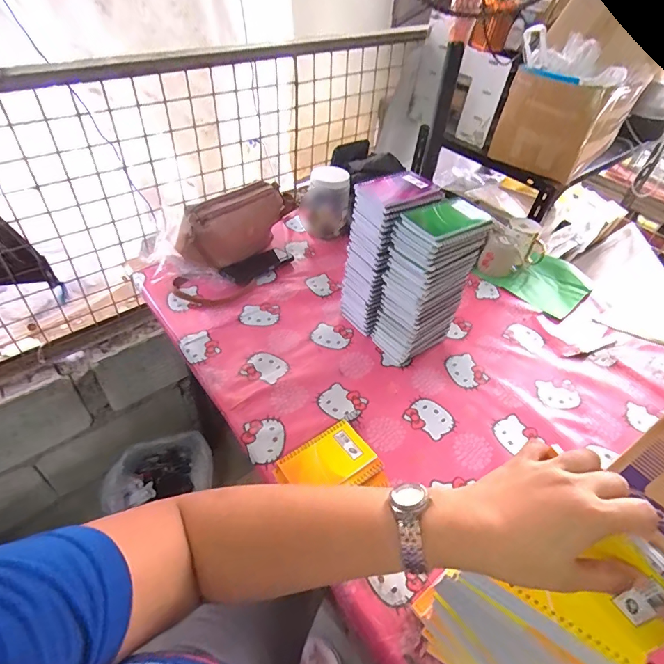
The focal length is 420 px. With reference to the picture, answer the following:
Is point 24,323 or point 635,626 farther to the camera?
point 24,323

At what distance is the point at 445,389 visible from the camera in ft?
2.558

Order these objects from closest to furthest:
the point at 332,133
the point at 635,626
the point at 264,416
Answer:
the point at 635,626
the point at 264,416
the point at 332,133

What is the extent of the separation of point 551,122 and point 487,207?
1.158ft

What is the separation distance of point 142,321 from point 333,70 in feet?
2.642

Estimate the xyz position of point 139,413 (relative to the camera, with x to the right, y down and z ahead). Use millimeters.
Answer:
(-545, 230, 1193)

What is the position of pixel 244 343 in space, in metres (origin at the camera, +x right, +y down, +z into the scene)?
(-0.170, 0.022, 0.819)

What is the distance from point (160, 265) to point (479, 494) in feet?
2.755

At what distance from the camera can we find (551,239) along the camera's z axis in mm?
1257

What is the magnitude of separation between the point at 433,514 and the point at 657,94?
1576 mm

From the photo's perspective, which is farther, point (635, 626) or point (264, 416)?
point (264, 416)

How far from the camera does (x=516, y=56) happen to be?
1.019 metres

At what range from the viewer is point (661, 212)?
5.246ft

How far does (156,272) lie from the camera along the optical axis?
920 millimetres

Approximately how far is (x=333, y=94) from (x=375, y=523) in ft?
3.611

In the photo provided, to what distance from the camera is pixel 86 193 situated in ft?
2.790

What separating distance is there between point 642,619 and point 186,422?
1.215m

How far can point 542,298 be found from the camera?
0.978 m

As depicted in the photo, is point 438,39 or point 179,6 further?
point 179,6

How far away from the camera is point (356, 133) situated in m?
1.222

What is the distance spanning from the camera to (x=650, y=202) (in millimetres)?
1598

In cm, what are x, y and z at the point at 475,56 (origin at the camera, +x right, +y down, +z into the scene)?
(35.4, -68.0, 103.8)

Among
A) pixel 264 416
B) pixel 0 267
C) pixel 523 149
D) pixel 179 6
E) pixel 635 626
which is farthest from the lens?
pixel 179 6
